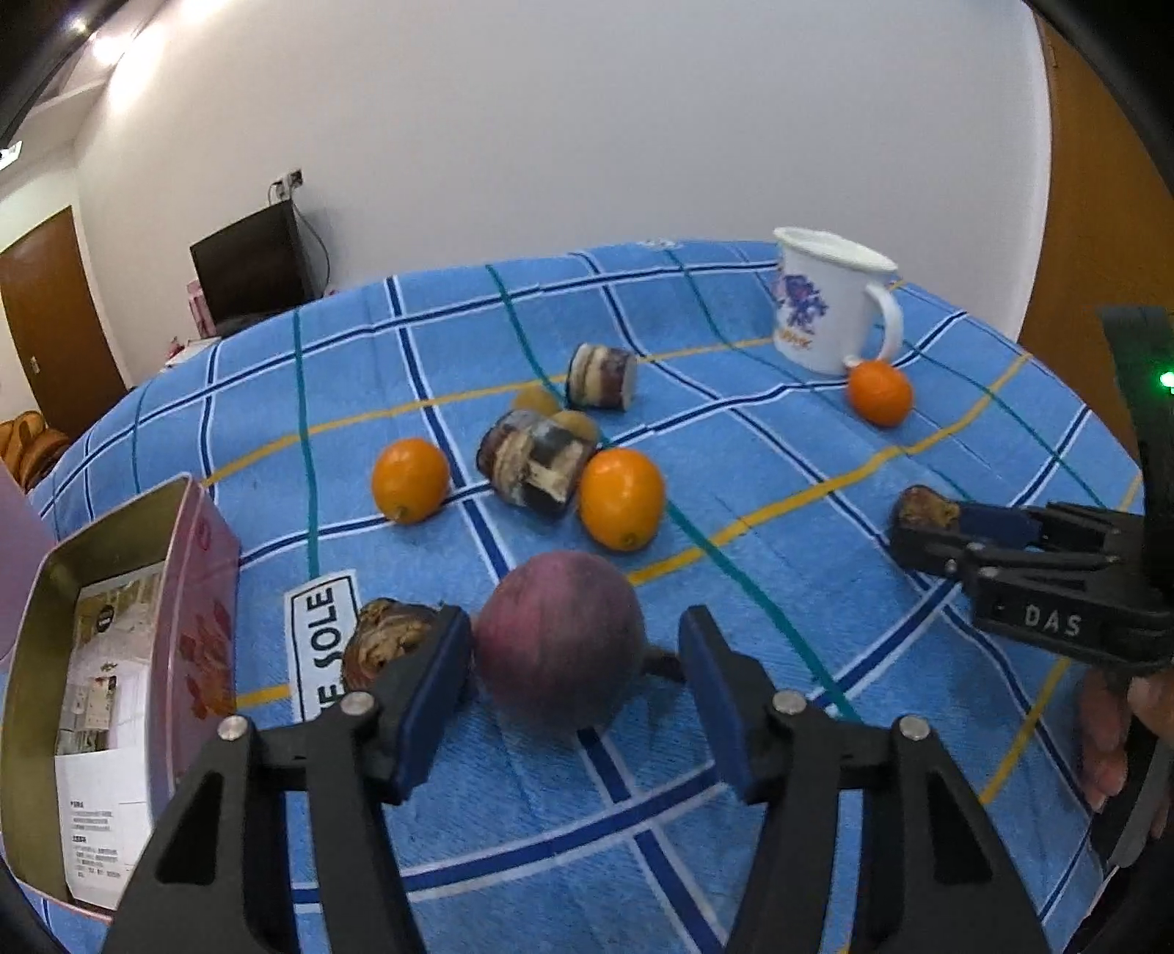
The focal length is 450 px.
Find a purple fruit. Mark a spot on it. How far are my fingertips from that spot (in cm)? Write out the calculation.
Where the fingertips would meet: pixel (574, 619), depth ≈ 13.1 cm
Purple fruit: pixel (560, 647), depth ≈ 9.8 cm
Ahead = object depth - fingertip depth = 9.8 - 13.1 = -3.3 cm
Right of the fingertips ≈ -0.3 cm
Down from the fingertips ≈ -0.2 cm
Straight-line distance = √(ahead² + right² + down²) = √((-3.3)² + (-0.3)² + (-0.2)²) = 3.3 cm
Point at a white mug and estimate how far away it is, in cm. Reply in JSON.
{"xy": [829, 293], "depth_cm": 24.4}
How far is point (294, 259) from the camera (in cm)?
119.7
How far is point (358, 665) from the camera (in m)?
0.118
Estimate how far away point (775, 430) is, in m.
0.225
